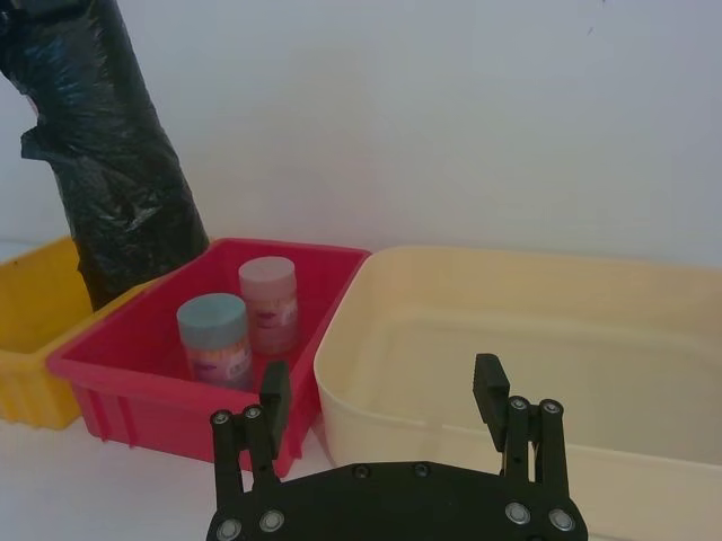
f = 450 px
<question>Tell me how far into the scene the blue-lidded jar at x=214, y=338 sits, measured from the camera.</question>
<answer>The depth is 31.6 cm.</answer>
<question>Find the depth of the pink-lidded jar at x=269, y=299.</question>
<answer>38.4 cm, roughly.</answer>
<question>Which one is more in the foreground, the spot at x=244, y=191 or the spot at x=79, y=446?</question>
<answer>The spot at x=79, y=446 is nearer.</answer>
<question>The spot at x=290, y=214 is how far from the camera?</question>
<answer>The camera is 54.8 cm from the spot at x=290, y=214.</answer>
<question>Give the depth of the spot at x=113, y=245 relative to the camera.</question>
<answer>Somewhere near 20.6 cm.</answer>
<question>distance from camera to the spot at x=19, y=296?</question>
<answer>Roughly 45.2 cm from the viewpoint.</answer>
